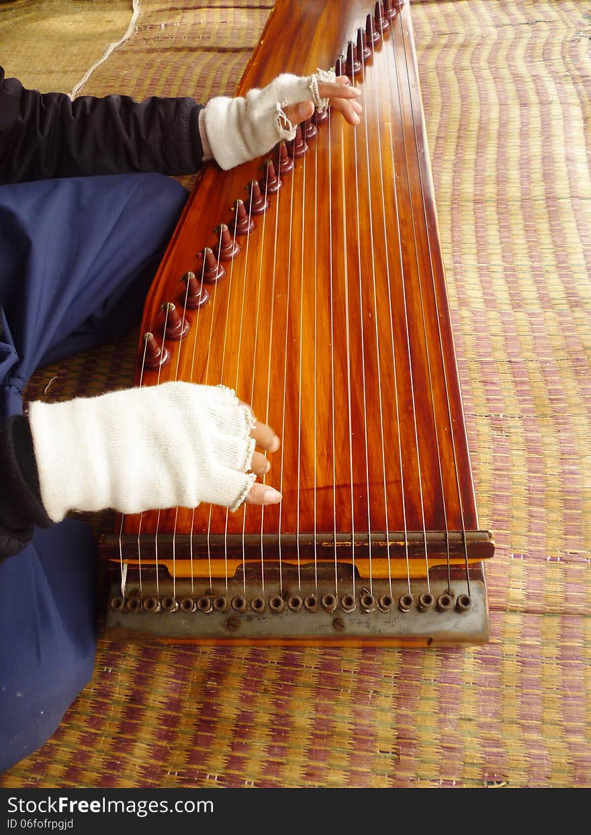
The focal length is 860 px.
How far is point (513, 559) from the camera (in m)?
0.951
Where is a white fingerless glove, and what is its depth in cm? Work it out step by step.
Position in the image: (143, 449)
Edges: (36, 456), (253, 443)
Size in the image = sqrt((253 - 36)^2 + (456 - 443)^2) = 217 px
Physical size: about 18.0 cm
Distance = focal length * physical size / size in the image = 860 * 18.0 / 217 = 71.3 cm
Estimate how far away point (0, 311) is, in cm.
91.3
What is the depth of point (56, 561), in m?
0.865
